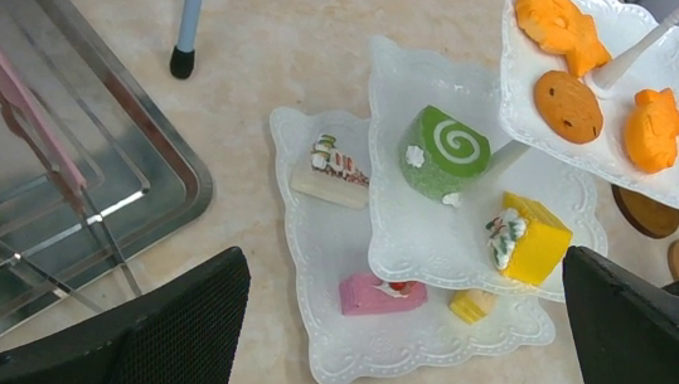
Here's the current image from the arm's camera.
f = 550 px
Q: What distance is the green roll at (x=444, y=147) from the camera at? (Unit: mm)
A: 356 mm
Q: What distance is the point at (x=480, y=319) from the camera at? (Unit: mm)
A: 476 mm
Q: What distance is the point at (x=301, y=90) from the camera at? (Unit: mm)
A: 547 mm
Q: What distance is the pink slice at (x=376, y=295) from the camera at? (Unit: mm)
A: 434 mm
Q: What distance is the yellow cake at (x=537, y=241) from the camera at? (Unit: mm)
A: 339 mm
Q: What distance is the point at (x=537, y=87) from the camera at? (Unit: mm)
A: 272 mm
